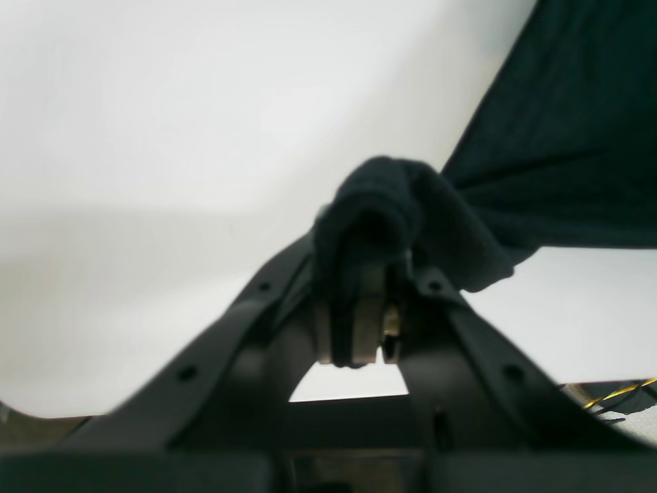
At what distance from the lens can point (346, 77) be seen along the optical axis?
7.10 inches

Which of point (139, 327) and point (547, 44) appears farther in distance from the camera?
point (139, 327)

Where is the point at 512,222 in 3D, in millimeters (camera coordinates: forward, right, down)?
(166, 85, -11)

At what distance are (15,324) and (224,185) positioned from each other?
186 mm

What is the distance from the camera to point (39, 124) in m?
0.227

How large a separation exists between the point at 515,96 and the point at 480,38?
0.101 feet

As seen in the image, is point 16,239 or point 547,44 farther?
point 16,239

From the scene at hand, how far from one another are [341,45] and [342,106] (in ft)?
0.091

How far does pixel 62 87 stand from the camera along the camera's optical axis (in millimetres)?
219

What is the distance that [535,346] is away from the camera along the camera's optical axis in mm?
187

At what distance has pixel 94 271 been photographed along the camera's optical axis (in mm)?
240

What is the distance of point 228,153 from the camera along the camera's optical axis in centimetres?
20.3

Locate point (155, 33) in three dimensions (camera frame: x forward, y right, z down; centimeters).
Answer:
(19.9, -8.9, -11.0)

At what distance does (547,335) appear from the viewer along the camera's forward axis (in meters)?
0.183

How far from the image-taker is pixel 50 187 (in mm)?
235

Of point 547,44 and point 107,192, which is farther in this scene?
point 107,192

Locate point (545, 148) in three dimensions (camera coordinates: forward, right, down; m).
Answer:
(0.166, 0.101, -0.045)

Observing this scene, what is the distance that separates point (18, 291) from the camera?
258 mm

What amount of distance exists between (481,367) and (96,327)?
0.848 ft

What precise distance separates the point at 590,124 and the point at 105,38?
25.0 cm

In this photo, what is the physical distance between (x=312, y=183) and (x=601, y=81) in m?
0.143
